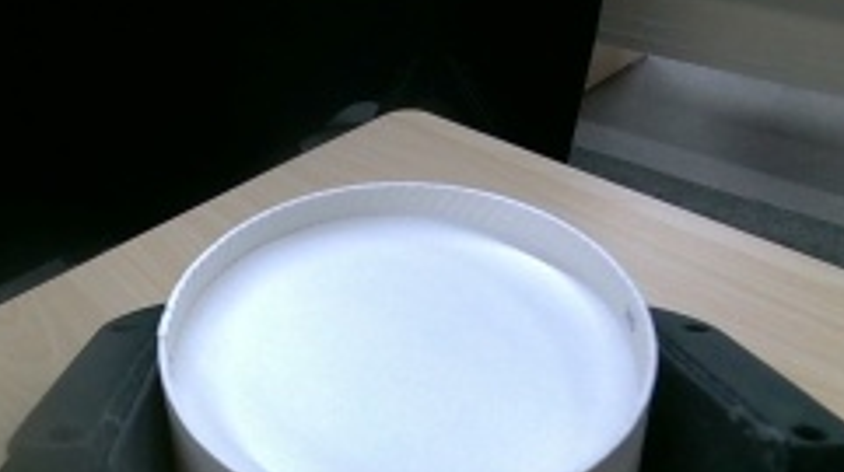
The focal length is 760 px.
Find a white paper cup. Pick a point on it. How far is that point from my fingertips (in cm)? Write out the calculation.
Where the fingertips would meet: pixel (394, 354), depth: about 11.2 cm
White paper cup: pixel (411, 337), depth: about 8.7 cm
Forward = object depth - fingertip depth = 8.7 - 11.2 = -2.5 cm
Right of the fingertips: about 0.0 cm
Down from the fingertips: about -0.3 cm
Distance = sqrt(forward^2 + right^2 + down^2) = sqrt((-2.5)^2 + 0.0^2 + (-0.3)^2) = 2.5 cm
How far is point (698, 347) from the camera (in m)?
0.09
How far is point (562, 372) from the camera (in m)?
0.08
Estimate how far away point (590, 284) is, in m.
0.09
